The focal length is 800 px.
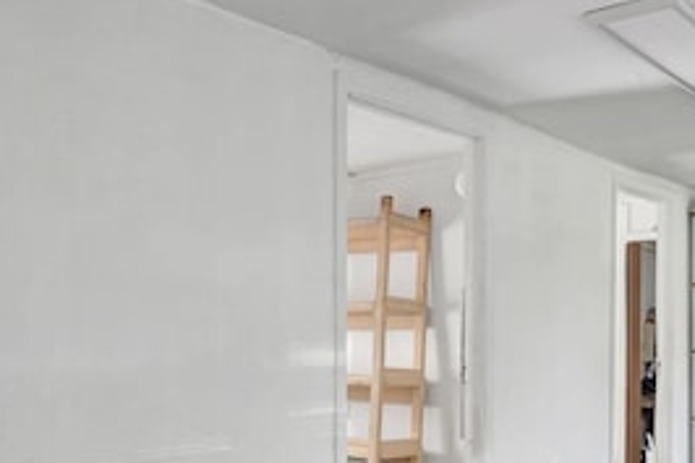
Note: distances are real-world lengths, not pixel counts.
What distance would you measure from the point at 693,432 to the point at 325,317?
358cm

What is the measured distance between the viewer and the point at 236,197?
309 cm

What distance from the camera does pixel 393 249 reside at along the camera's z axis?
209 inches

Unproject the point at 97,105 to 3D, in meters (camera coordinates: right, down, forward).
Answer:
(-0.73, -0.37, 2.80)

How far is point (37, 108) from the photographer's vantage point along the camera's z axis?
2.67m

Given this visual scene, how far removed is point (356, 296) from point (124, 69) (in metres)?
3.00

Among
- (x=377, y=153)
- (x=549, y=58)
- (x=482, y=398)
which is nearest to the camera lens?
(x=549, y=58)

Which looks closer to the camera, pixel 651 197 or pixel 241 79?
pixel 241 79

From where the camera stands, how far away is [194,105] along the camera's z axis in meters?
3.02

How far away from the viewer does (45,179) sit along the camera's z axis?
8.72 feet

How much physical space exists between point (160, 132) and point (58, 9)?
17.2 inches

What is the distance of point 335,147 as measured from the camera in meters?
3.42

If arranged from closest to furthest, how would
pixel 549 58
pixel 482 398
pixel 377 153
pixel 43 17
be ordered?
pixel 43 17, pixel 549 58, pixel 482 398, pixel 377 153

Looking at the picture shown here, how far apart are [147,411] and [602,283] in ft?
9.96

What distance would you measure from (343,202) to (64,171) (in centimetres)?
108

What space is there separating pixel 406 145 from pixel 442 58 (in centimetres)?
164

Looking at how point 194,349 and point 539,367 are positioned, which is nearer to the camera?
point 194,349

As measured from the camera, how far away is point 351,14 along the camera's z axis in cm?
304

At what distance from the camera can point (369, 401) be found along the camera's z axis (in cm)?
510

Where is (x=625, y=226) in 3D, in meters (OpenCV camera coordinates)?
(2.30, -0.06, 6.35)

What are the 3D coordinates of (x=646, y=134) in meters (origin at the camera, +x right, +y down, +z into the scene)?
(1.66, -0.55, 4.28)

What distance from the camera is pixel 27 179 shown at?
8.61ft

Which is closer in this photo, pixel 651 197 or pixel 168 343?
pixel 168 343
